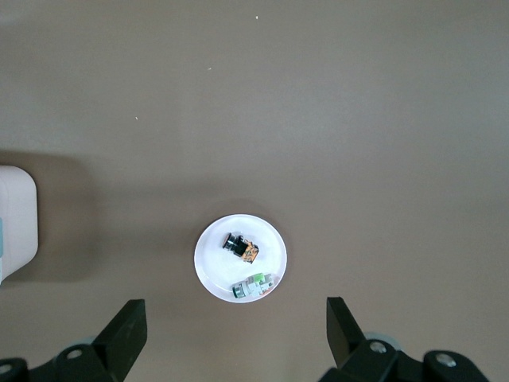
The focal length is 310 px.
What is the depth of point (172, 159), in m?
0.601
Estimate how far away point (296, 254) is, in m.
0.637
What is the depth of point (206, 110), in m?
0.591
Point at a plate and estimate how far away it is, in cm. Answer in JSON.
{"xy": [219, 270], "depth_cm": 63.0}
